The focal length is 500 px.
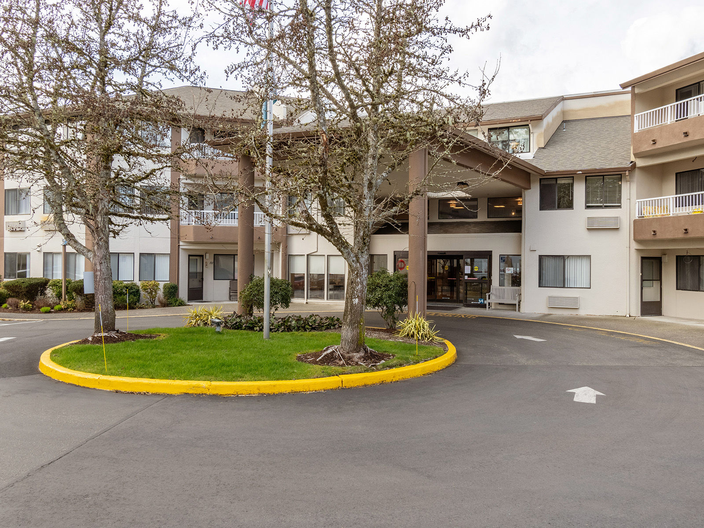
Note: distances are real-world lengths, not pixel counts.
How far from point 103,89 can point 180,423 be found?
28.2 ft

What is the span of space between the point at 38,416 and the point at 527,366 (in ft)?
27.4

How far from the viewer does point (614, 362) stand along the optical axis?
10.3 m

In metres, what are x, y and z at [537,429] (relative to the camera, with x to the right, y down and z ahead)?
(2.27, 2.02, 6.06)

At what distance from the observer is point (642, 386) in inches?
328

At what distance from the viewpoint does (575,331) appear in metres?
14.8

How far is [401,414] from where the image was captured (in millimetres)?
6652

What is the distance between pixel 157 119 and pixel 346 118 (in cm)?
448

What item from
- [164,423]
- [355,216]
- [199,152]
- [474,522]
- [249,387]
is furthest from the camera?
[199,152]

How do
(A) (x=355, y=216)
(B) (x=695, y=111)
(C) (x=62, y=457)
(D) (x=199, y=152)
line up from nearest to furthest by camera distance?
(C) (x=62, y=457)
(A) (x=355, y=216)
(D) (x=199, y=152)
(B) (x=695, y=111)

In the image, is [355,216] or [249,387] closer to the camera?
[249,387]

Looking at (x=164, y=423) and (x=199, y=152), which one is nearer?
(x=164, y=423)

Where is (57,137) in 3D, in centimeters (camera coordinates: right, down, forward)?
(-729, -313, 1227)

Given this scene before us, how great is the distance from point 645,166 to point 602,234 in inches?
117

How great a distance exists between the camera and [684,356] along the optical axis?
11023 millimetres

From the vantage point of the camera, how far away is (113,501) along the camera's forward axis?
411cm

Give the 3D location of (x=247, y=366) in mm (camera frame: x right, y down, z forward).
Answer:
(-1817, 1794, 8648)

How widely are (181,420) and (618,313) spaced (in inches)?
695

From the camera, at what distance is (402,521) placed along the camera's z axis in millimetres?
3834

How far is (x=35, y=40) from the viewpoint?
36.0 feet

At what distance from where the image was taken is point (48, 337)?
1355 cm

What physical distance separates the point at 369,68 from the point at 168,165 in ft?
17.0

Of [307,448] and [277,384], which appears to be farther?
[277,384]
